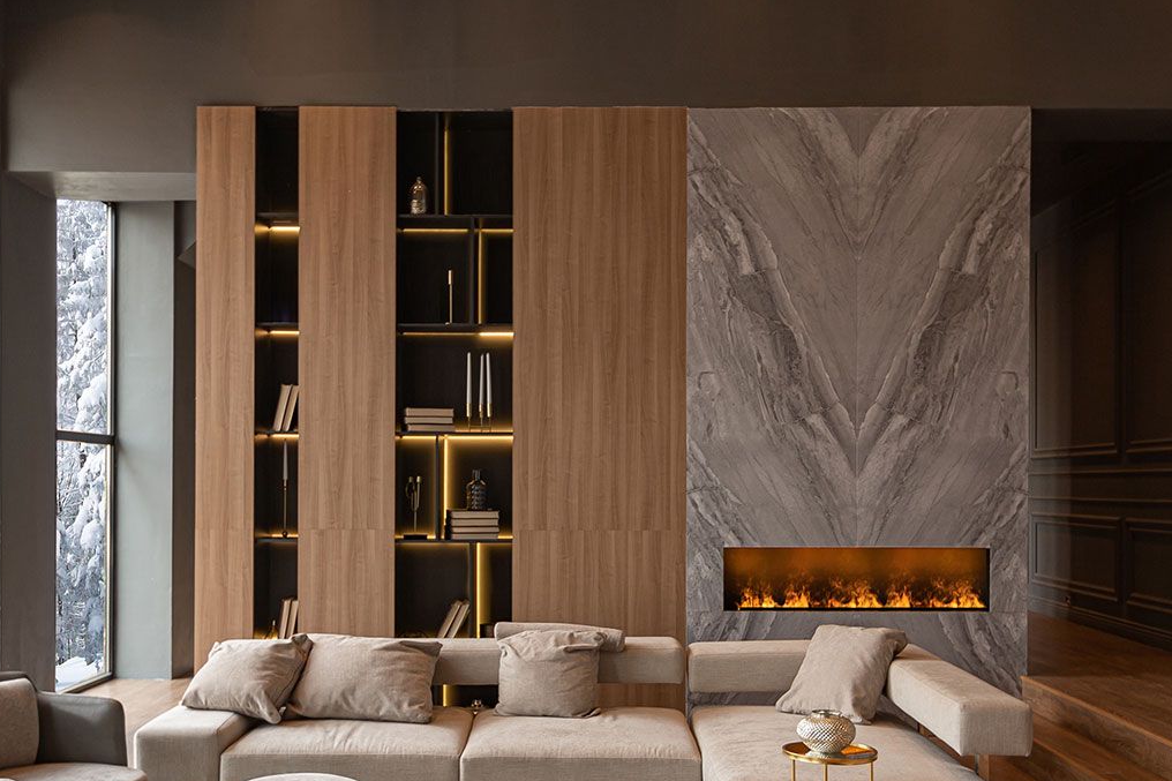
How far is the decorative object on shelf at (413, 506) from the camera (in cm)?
668.4
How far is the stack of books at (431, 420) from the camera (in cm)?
646.9
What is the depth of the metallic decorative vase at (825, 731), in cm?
402.7
